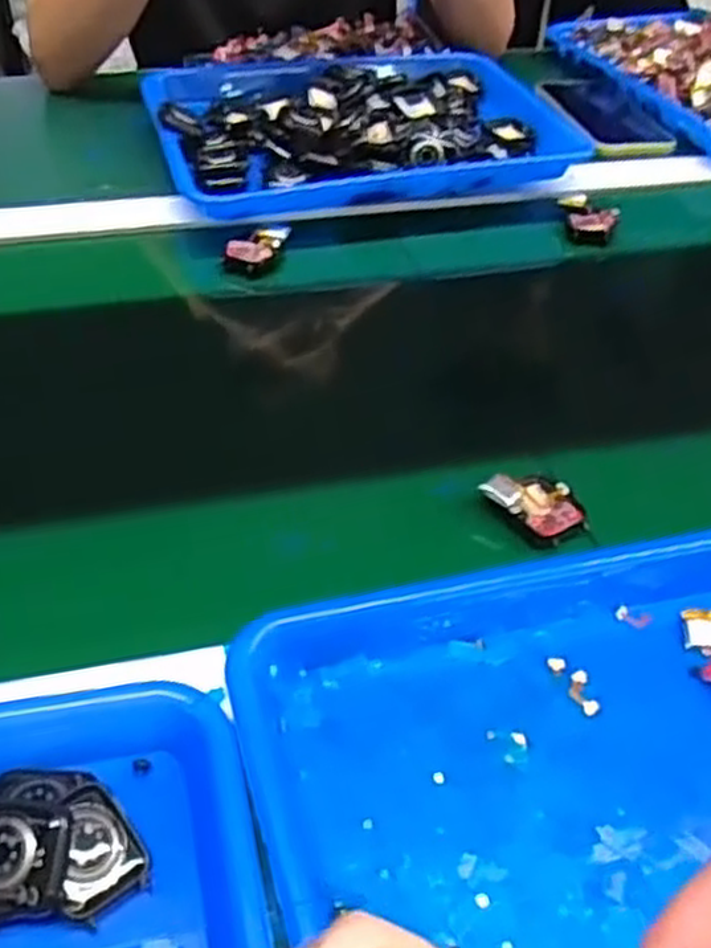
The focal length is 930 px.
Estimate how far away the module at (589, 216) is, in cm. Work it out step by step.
Opposite edges: (563, 218), (620, 218)
Actual size ≈ 4.4 cm
Size in the image = 620 - 563 = 57 px
Depth = focal length × actual size / size in the image = 930 × 4.4 / 57 = 71.8 cm
